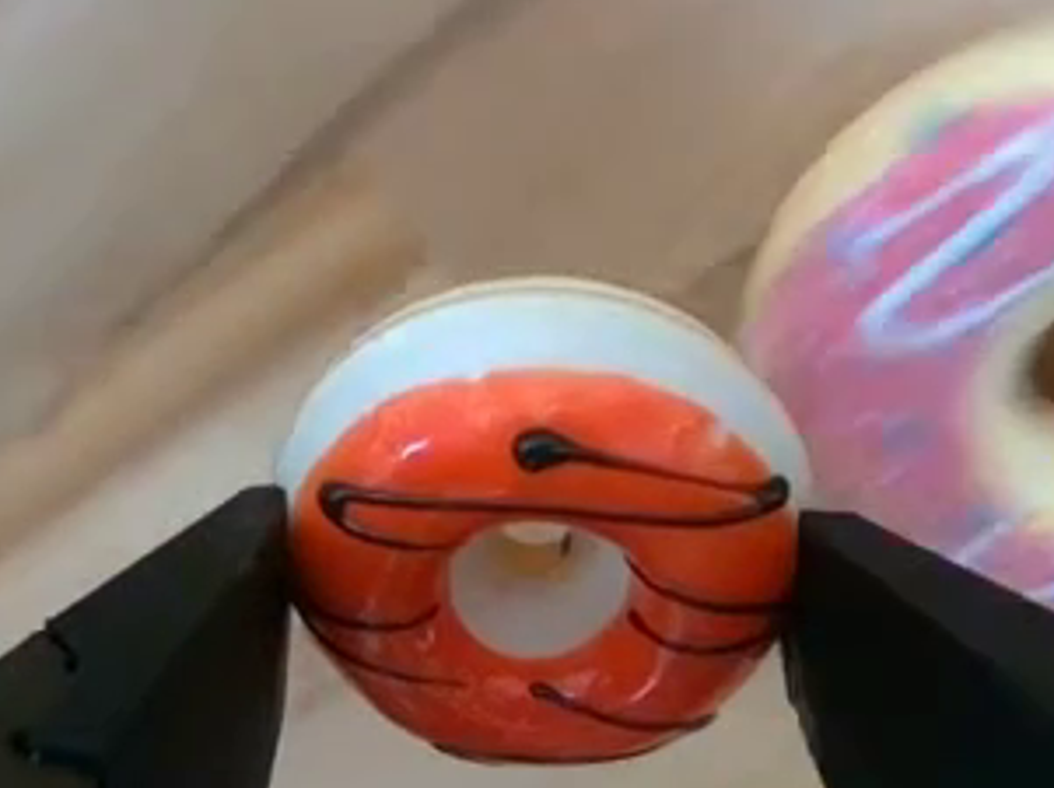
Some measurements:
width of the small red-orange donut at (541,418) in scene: 4.1 cm
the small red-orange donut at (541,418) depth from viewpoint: 8.7 cm
